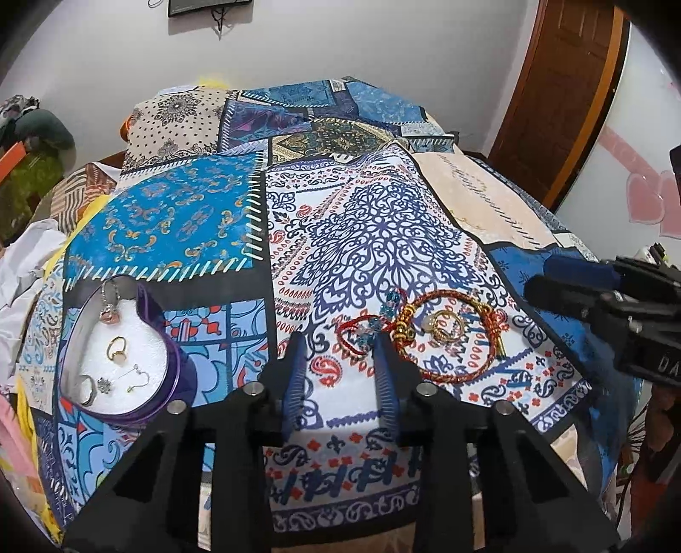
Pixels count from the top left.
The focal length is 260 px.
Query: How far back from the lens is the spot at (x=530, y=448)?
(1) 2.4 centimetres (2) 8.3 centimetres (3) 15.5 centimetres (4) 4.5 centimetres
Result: 4
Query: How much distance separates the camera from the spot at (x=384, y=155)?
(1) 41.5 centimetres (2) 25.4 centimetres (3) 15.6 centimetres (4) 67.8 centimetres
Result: 2
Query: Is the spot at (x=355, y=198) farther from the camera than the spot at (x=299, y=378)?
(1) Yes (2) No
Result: 1
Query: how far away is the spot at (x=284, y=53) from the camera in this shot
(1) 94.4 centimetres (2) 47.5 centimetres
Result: 1
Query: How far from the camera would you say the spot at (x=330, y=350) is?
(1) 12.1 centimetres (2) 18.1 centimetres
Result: 1
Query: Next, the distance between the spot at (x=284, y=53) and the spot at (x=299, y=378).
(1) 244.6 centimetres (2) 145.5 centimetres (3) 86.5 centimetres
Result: 2
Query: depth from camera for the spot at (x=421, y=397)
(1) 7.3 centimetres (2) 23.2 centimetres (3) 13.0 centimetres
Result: 1
